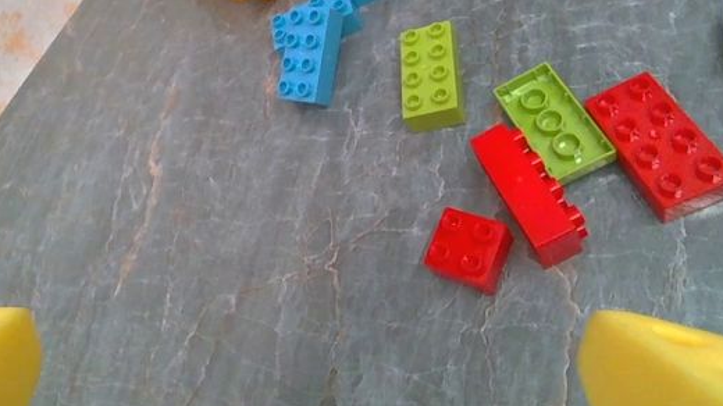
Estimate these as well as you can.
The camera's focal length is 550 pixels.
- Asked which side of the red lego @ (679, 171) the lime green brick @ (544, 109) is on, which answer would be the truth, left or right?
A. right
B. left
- B.
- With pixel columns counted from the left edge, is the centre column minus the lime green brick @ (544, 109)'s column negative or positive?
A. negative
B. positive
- A.
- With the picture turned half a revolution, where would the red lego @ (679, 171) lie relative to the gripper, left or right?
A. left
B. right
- A.
